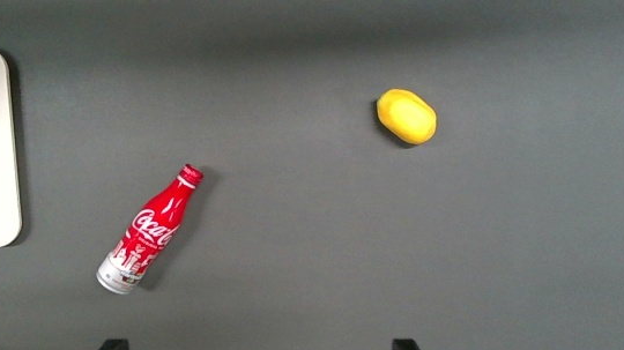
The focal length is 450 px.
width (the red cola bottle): 5.2 cm
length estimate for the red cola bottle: 19.7 cm
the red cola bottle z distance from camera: 56.1 cm
